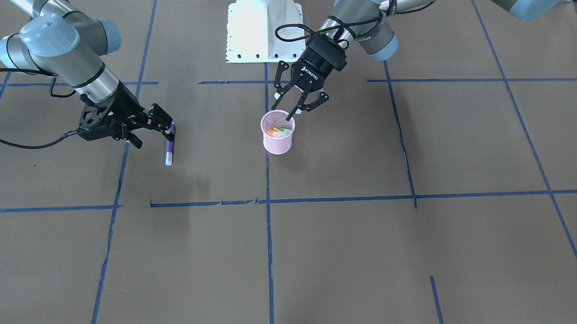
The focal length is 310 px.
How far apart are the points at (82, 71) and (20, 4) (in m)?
0.30
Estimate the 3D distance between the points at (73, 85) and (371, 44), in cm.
61.7
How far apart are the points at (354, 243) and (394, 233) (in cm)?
11.1
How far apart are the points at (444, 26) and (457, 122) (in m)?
0.41
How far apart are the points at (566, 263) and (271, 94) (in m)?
0.92
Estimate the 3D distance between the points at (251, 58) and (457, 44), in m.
0.73
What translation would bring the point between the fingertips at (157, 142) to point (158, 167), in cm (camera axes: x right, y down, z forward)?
-3.5, 6.2, 9.5
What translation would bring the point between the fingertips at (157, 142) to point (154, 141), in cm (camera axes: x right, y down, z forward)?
-5.8, -1.1, 12.2
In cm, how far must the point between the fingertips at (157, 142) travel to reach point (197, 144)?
14.1
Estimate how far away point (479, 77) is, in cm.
104.1
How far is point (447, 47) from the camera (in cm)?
108.5
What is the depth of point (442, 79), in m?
1.03
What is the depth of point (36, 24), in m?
0.50
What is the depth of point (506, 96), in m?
1.01
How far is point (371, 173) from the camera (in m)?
0.88
